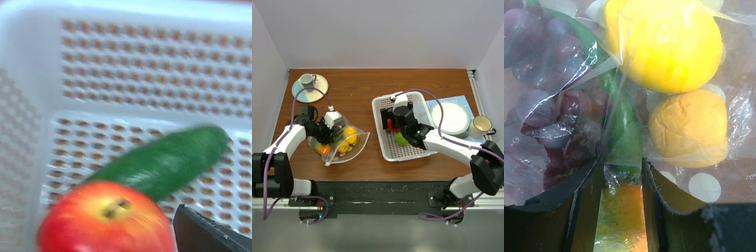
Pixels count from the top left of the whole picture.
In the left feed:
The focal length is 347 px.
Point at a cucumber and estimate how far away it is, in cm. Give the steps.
Position in the image: (168, 160)
Opposite edges: (147, 141), (172, 193)
Apparent size = √((172 − 147)² + (193 − 141)²) = 58 px
True size ≈ 4.4 cm
Depth = focal length × true size / apparent size = 347 × 4.4 / 58 = 26.3 cm
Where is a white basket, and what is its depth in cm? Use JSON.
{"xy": [9, 62], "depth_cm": 23.0}
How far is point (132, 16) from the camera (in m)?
0.219
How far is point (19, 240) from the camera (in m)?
0.267
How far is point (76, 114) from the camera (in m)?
0.308
